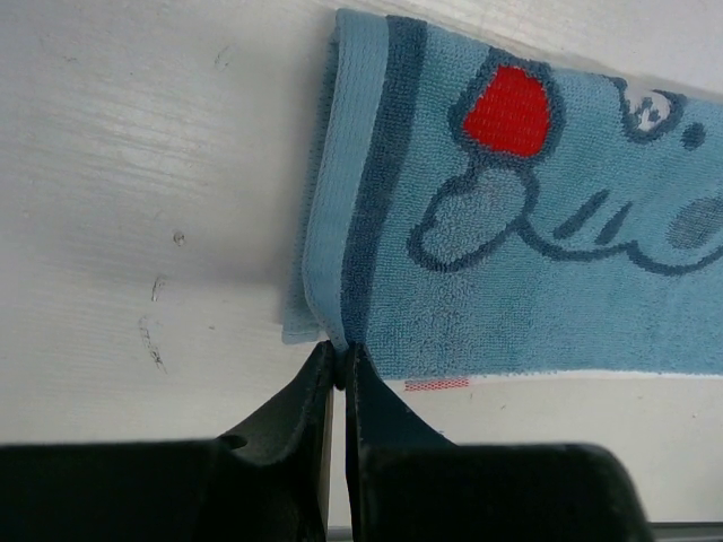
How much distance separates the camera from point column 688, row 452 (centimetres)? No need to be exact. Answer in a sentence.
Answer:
The distance between the lens and point column 688, row 452 is 30cm.
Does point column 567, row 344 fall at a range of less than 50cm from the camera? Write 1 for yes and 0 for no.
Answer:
1
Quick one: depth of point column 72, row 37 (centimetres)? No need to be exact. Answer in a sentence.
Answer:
The distance from the camera to point column 72, row 37 is 12cm.
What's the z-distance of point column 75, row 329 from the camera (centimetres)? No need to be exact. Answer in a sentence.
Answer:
Seen from the camera, point column 75, row 329 lies at a depth of 16cm.
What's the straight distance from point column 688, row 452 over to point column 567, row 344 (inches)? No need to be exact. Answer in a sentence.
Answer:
The vector from point column 688, row 452 to point column 567, row 344 has a length of 7in.
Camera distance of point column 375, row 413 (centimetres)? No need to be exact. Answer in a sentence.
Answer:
Point column 375, row 413 sits 9cm from the camera.
